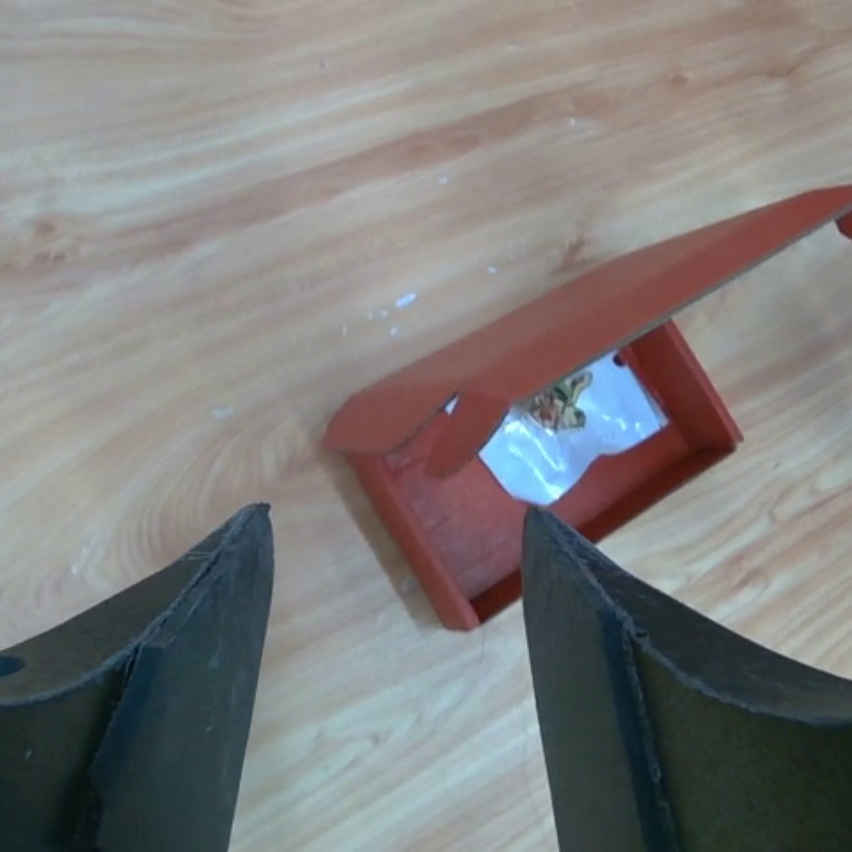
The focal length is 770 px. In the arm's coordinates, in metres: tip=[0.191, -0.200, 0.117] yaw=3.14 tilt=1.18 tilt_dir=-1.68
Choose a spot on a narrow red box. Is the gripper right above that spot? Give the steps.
Narrow red box: at (453, 515)
Spot straight below the gripper: (314, 573)
Error right in the picture ≈ 0.048 m
Error up in the picture ≈ 0.021 m
Picture right, in the arm's axes = (cos(yaw), sin(yaw)) = (cos(3.14), sin(3.14)) = (-1.000, 0.002)
Picture up, in the arm's axes = (-sin(yaw), cos(yaw)) = (-0.002, -1.000)
Move = error right * picture right + error up * picture up = 0.048 * (-1.000, 0.002) + 0.021 * (-0.002, -1.000) = (-0.048, -0.021) m
Target = tip + move = (0.191, -0.200) + (-0.048, -0.021) = (0.143, -0.221) m
Distance to move = sqrt((-0.048)^2 + (-0.021)^2) = 0.052 m
Lined up (within 0.02 m)? 0.052 >= 0.02, so no
